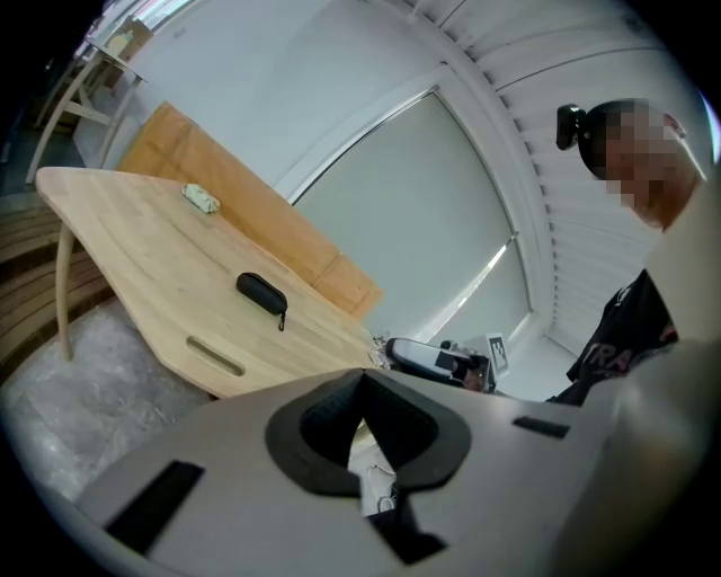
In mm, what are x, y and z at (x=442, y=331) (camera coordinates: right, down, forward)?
(893, 498, 1722)

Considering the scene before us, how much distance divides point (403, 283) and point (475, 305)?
1064 mm

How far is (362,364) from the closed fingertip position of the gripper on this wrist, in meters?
0.575

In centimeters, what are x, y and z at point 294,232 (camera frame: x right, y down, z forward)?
(-34.5, -28.2, 83.1)

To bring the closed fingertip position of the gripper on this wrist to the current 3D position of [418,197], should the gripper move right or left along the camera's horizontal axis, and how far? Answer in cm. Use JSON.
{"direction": "right", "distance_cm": 42.4}

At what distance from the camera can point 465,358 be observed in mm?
169

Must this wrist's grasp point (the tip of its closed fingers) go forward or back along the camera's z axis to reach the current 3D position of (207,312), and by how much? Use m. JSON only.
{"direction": "forward", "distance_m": 0.164}

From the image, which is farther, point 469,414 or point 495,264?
point 495,264

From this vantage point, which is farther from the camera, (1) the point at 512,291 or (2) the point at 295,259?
(1) the point at 512,291

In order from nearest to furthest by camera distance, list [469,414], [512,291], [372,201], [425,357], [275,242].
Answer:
[469,414], [425,357], [275,242], [372,201], [512,291]

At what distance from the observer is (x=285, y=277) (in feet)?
2.415

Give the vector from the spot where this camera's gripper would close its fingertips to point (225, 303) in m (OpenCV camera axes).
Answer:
(-0.323, -0.013, 0.225)

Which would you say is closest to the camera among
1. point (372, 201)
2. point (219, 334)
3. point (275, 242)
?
point (219, 334)

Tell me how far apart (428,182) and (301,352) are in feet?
4.507

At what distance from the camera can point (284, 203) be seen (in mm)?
771

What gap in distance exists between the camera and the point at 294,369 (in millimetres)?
356

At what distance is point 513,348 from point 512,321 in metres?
0.530

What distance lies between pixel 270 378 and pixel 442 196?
4.979ft

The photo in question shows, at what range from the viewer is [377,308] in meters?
1.404

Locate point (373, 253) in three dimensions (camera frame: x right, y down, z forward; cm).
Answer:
(9.3, -24.5, 121.8)

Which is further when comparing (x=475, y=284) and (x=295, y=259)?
(x=475, y=284)

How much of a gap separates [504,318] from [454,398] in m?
2.876

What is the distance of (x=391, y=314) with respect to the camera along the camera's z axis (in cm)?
146.5

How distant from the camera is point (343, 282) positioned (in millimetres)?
997

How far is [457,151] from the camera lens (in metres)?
1.073

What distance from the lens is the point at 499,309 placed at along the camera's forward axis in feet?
6.266

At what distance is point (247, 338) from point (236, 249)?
1.370 ft
